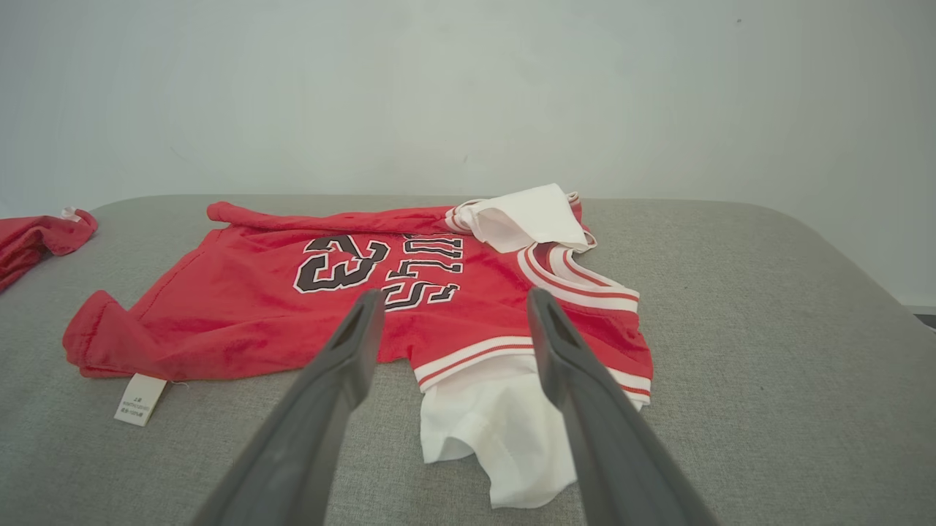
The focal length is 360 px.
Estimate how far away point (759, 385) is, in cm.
23.7
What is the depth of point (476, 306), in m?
0.27
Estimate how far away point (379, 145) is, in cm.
62.2
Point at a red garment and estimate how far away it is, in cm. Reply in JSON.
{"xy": [229, 337], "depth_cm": 25.1}
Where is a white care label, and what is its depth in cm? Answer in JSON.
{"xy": [144, 388], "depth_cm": 24.2}
